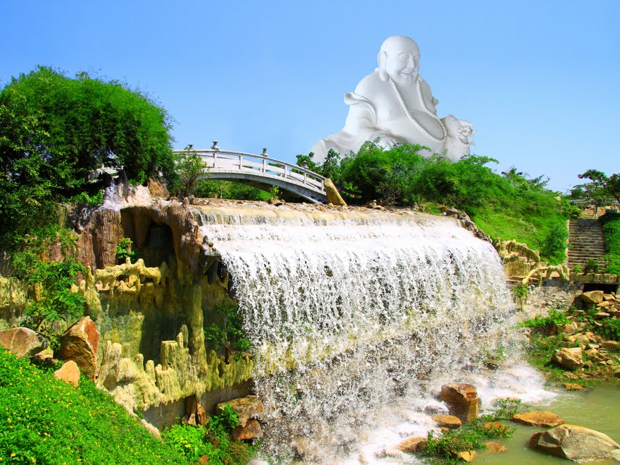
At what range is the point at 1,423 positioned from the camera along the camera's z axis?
15.7 ft

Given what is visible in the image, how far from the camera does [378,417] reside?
9.86 m

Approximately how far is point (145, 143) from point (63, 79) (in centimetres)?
196

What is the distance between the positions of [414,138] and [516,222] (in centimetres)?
1262

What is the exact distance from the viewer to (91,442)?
5.53 m

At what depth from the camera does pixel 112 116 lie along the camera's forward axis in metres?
10.2

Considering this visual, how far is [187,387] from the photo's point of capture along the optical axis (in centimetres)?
841

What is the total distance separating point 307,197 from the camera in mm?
19828

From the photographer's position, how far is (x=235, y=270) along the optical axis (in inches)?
339

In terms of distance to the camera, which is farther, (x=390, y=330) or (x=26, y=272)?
(x=390, y=330)

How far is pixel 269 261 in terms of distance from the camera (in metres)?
9.23

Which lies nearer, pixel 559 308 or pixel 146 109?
pixel 146 109

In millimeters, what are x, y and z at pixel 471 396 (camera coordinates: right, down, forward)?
(3236, 3276, 10248)

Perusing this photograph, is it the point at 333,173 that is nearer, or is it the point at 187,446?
the point at 187,446

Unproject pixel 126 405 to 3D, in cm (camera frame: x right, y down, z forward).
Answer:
(-265, 250, 743)

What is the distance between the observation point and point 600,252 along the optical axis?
2048 centimetres

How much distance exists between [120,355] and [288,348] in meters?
2.95

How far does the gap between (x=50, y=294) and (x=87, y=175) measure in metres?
3.30

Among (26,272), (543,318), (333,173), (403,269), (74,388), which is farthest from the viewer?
(333,173)

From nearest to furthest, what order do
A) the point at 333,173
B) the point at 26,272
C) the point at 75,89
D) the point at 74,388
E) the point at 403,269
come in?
the point at 74,388 < the point at 26,272 < the point at 75,89 < the point at 403,269 < the point at 333,173

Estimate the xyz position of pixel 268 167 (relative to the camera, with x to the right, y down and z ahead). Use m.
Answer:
(-1.49, -2.32, 18.39)

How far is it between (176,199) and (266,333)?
3.83m

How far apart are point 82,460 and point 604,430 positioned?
9.50 meters
